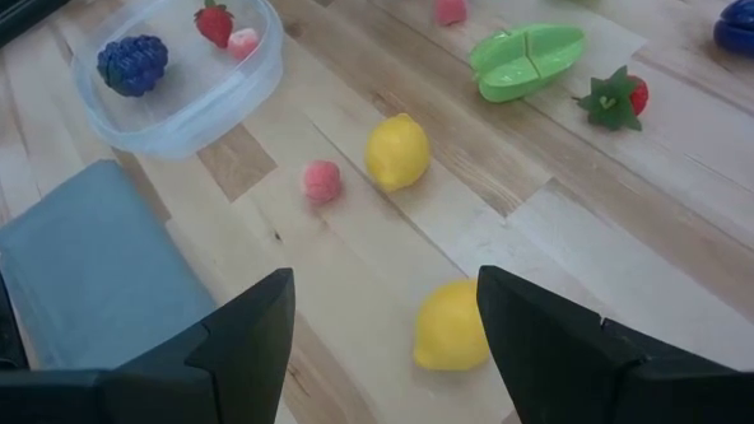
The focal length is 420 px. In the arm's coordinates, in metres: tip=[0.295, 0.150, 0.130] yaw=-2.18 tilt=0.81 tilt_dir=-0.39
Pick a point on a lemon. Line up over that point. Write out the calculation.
Lemon: pixel (451, 324)
Going straight down, the gripper lands at: (419, 341)
Offset right in the image ≈ 0.017 m
Offset up in the image ≈ 0.007 m
Image right, in the arm's axes = (cos(yaw), sin(yaw)) = (cos(-2.18), sin(-2.18)) = (-0.572, -0.820)
Image up, in the arm's axes = (-sin(yaw), cos(yaw)) = (0.820, -0.572)
Move = offset right * image right + offset up * image up = 0.017 * (-0.572, -0.820) + 0.007 * (0.820, -0.572) = (-0.004, -0.018) m
Target = tip + move = (0.295, 0.150) + (-0.004, -0.018) = (0.291, 0.132) m
Distance to move = sqrt((-0.004)^2 + (-0.018)^2) = 0.018 m
Lined up already (within 0.02 m)? 0.018 < 0.02, so yes
